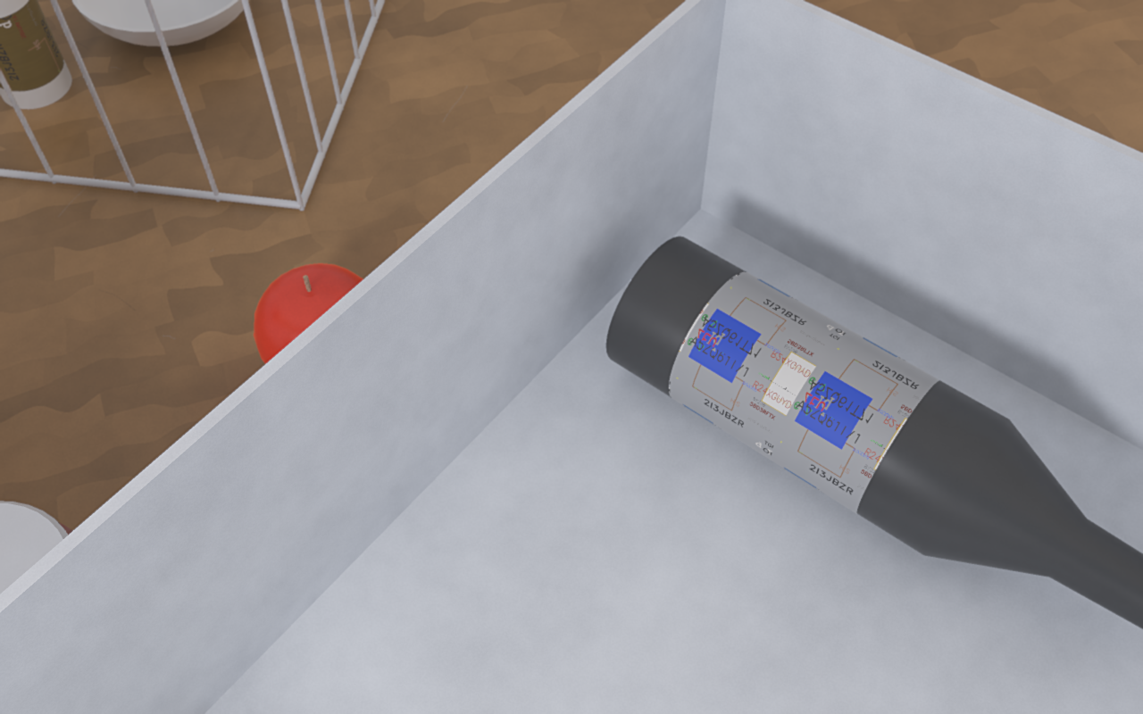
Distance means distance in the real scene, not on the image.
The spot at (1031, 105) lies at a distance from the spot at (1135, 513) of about 21.7 centimetres.
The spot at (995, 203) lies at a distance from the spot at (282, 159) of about 43.1 centimetres.
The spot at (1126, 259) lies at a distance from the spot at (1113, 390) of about 8.7 centimetres.
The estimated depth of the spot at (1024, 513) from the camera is 52.2 centimetres.
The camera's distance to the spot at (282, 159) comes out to 74.6 centimetres.
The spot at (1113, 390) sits 59.8 centimetres from the camera.
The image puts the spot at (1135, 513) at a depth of 59.0 centimetres.
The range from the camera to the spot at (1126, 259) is 54.0 centimetres.
